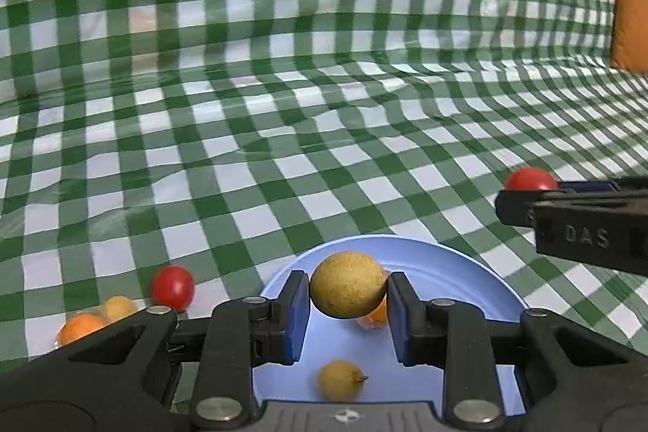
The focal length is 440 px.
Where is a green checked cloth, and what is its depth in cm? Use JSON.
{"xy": [220, 32], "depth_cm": 51.4}
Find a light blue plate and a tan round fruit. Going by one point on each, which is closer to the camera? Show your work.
Light blue plate: at (438, 270), depth ≈ 33.3 cm
Tan round fruit: at (347, 283), depth ≈ 14.0 cm
Comparison: 14.0 < 33.3
Closer to the camera: tan round fruit
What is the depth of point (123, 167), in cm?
38.2
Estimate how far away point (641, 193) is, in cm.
13.9
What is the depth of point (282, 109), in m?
0.498
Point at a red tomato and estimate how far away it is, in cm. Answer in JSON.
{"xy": [174, 286], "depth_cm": 28.0}
